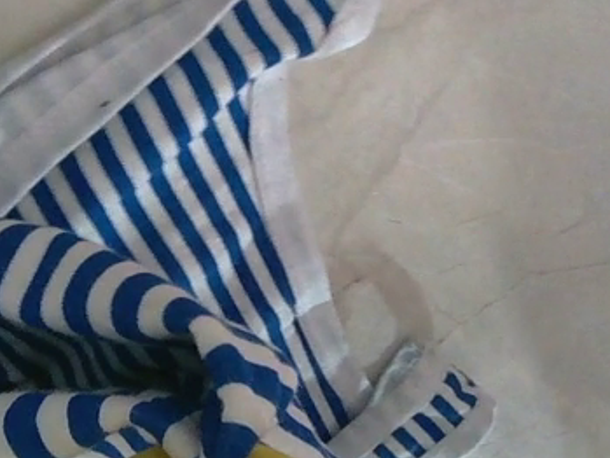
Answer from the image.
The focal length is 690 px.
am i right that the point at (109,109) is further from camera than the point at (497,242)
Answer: No
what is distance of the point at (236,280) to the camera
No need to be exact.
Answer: 8 inches
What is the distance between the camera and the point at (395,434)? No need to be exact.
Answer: 10 inches
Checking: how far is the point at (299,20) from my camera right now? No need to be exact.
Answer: 7 inches
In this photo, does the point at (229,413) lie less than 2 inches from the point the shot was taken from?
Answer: No
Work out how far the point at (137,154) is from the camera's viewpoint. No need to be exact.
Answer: 7 inches
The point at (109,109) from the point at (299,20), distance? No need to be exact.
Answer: 2 inches
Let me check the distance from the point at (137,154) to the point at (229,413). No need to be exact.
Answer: 4 inches
